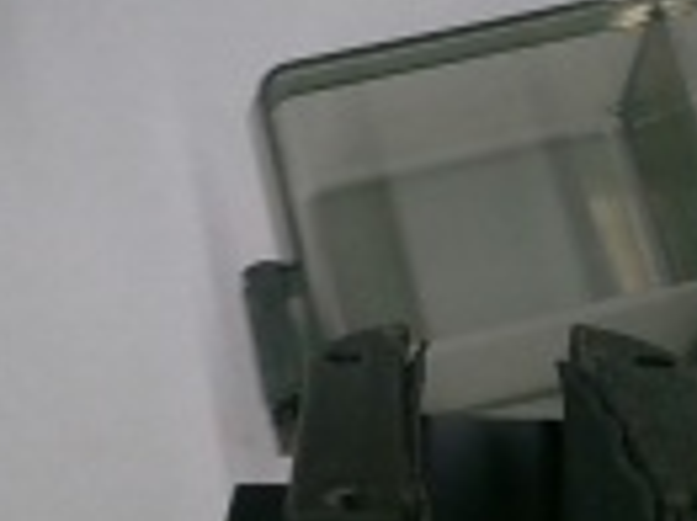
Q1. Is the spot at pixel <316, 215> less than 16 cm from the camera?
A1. No

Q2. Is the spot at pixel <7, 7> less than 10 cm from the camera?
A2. No

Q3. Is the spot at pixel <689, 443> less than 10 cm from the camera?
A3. Yes

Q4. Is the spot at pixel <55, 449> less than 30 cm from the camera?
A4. Yes

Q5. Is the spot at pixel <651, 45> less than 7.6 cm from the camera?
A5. No

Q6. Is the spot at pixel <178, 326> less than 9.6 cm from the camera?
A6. No

